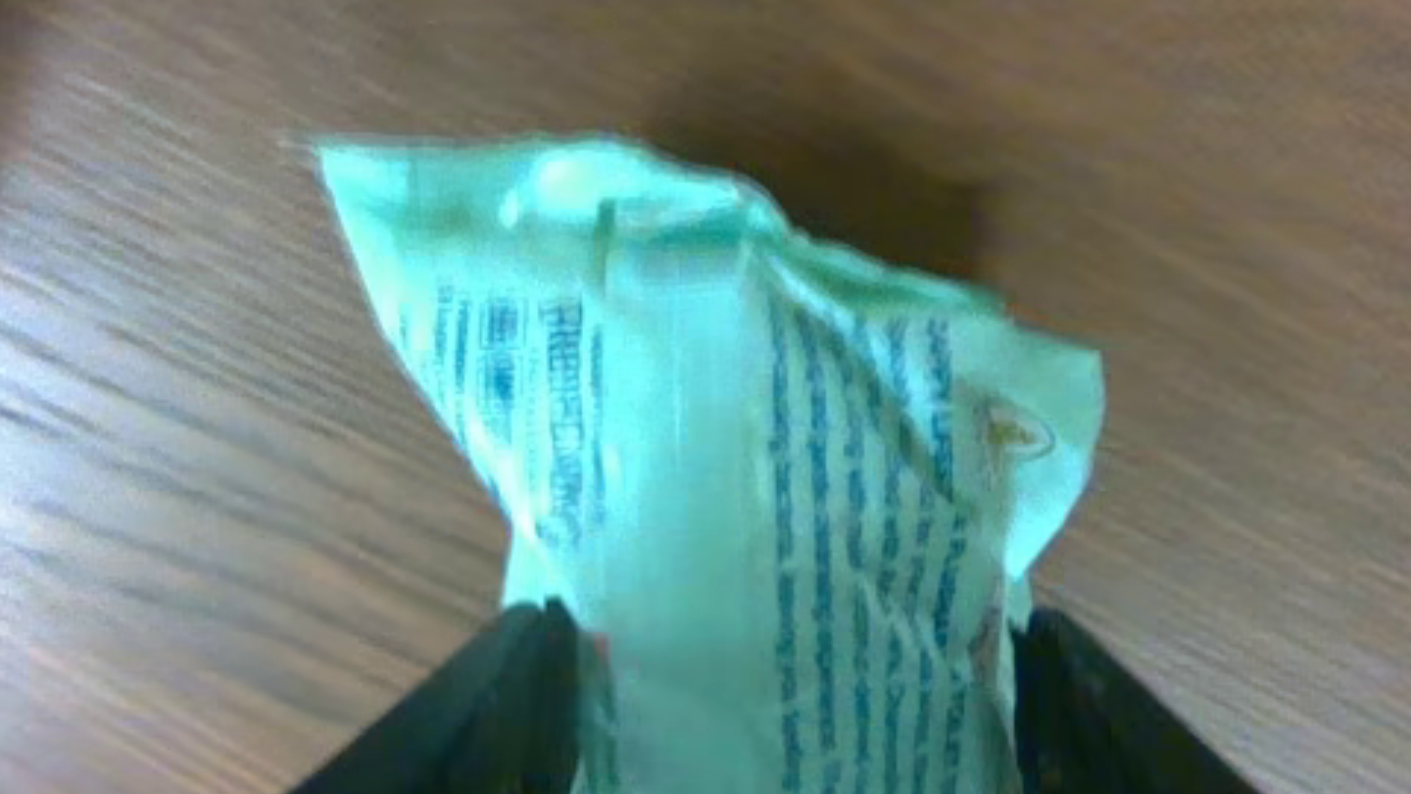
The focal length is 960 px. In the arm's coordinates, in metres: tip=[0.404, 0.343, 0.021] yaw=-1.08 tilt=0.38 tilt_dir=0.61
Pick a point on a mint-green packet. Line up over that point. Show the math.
Mint-green packet: pixel (727, 463)
Going straight down, the gripper lands at: (771, 662)
Offset right in the picture ≈ -0.003 m
Offset up in the picture ≈ 0.022 m
Picture right, in the arm's axes = (cos(yaw), sin(yaw)) = (cos(-1.08), sin(-1.08)) = (0.471, -0.882)
Picture up, in the arm's axes = (-sin(yaw), cos(yaw)) = (0.882, 0.471)
Move = offset right * picture right + offset up * picture up = -0.003 * (0.471, -0.882) + 0.022 * (0.882, 0.471) = (0.018, 0.013) m
Target = tip + move = (0.404, 0.343) + (0.018, 0.013) = (0.422, 0.356) m
Distance to move = sqrt(0.018^2 + 0.013^2) = 0.022 m
Lined up already (within 0.02 m)? 0.022 >= 0.02, so no
